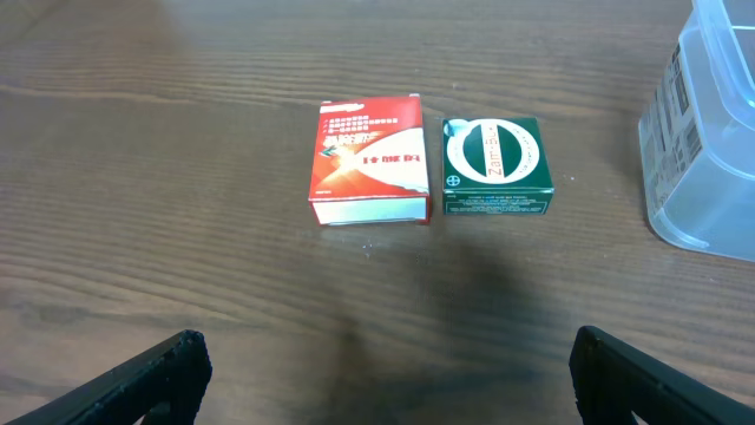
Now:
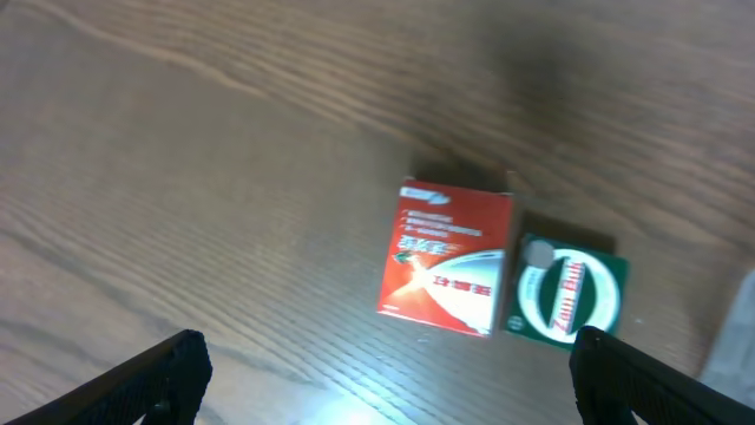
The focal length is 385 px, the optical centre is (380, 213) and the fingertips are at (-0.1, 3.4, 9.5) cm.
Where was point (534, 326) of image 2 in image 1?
[472, 178]
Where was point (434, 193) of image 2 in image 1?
[349, 104]
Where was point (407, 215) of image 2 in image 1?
[328, 123]
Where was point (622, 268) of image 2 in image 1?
[532, 125]
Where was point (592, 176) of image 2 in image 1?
[487, 95]
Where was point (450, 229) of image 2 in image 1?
[369, 123]
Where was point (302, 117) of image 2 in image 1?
[229, 109]
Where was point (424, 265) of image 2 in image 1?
[351, 152]
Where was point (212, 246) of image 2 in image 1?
[128, 219]
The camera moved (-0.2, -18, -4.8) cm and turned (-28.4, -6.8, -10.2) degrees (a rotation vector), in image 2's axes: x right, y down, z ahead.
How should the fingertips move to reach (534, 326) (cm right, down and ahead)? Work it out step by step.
Same point in image 1: (472, 178)
Lens distortion: small
With the camera's turn undone = (472, 178) rotated by (28.4, 6.8, 10.2) degrees = (571, -20)
Parallax in y = -20 - 326 = -346 px
Pixels from centre = -20 - 213 = -233 px
Depth = (focal length * move down - pixels from centre * move ahead) / parallax = (385 * (-18) - (-233) * (-4.8)) / (-346) = (-6930 - 1118.4) / (-346) = -8048.4 / (-346) = 23.3 cm
Right of the camera = (x - centre x) * depth / focal length = (534 - 380) * 23.3 / 385 = 9.3 cm
Down from the camera = (y - centre y) * depth / focal length = (326 - 213) * 23.3 / 385 = 6.8 cm
From the fingertips = (right, down, depth) - fingertips = (9.3, 6.8, 23.3) - (-0.1, 3.4, 9.5) = (9.4, 3.4, 13.8) cm
Between the fingers? no
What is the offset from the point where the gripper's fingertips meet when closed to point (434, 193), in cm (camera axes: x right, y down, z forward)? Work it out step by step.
Same point in image 1: (349, 104)
Lens distortion: small
With the camera's turn undone = (349, 104) rotated by (28.4, 6.8, 10.2) degrees = (441, -162)
Parallax in y = -162 - 193 = -355 px
Pixels from centre = -162 - 213 = -375 px
Depth = (focal length * move down - pixels from centre * move ahead) / parallax = (385 * (-18) - (-375) * (-4.8)) / (-355) = (-6930 - 1800) / (-355) = -8730 / (-355) = 24.6 cm
Right of the camera = (x - centre x) * depth / focal length = (434 - 380) * 24.6 / 385 = 3.5 cm
Down from the camera = (y - centre y) * depth / focal length = (193 - 213) * 24.6 / 385 = -1.3 cm
From the fingertips = (right, down, depth) - fingertips = (3.5, -1.3, 24.6) - (-0.1, 3.4, 9.5) = (3.6, -4.7, 15.1) cm
Between the fingers? no
